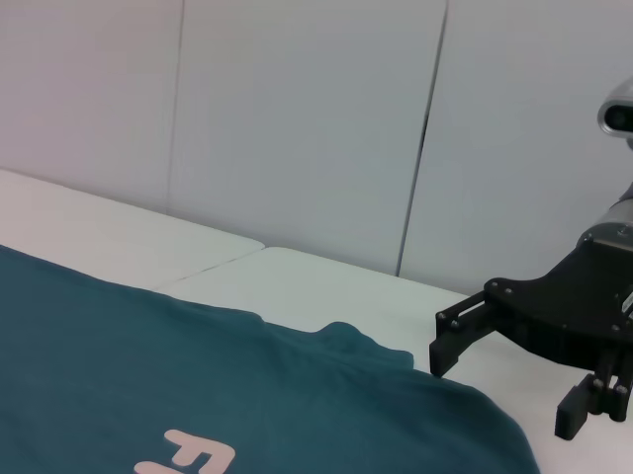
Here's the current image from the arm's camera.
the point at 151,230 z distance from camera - 817 mm.
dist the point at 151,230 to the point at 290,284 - 240 mm.
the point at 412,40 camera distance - 753 mm.
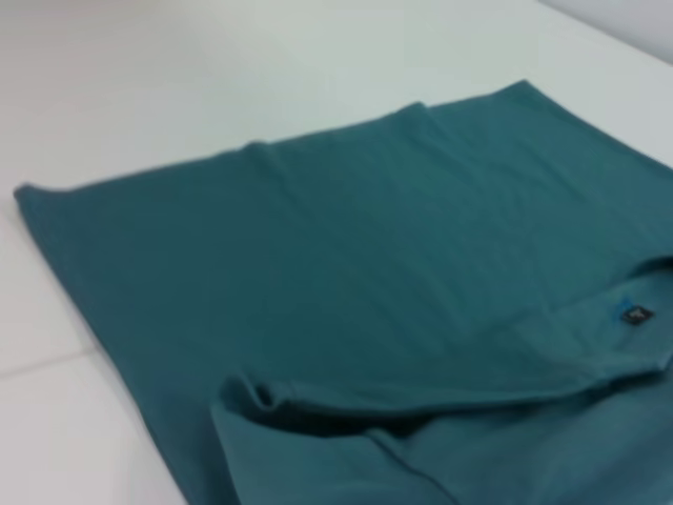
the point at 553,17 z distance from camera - 920 mm.
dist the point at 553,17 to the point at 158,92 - 610 mm.
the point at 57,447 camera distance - 297 mm.
